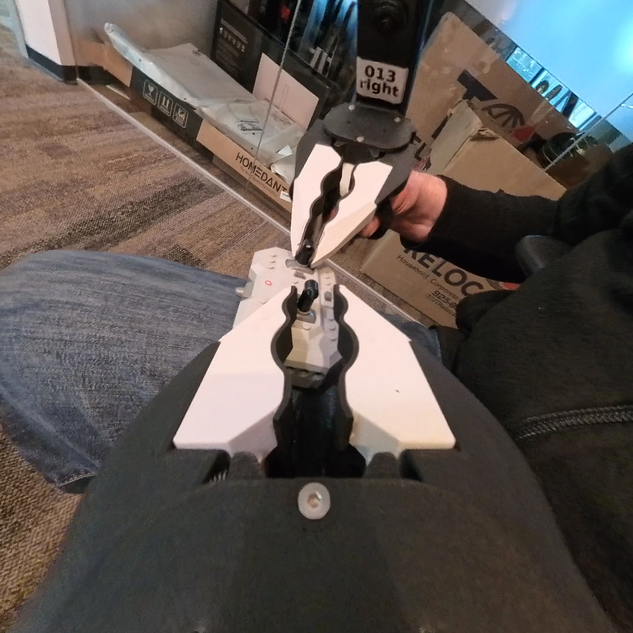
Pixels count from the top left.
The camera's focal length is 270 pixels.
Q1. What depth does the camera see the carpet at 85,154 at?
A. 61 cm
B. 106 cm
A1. B. 106 cm

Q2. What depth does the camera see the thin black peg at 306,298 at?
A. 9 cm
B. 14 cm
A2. B. 14 cm

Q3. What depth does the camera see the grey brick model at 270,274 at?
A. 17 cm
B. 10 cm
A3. A. 17 cm

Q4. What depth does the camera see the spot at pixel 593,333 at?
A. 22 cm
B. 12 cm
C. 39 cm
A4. B. 12 cm

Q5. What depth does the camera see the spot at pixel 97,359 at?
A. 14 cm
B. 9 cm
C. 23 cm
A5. A. 14 cm

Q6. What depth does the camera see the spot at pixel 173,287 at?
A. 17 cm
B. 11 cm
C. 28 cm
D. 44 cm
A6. A. 17 cm

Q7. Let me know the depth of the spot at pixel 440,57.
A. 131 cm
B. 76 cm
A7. A. 131 cm

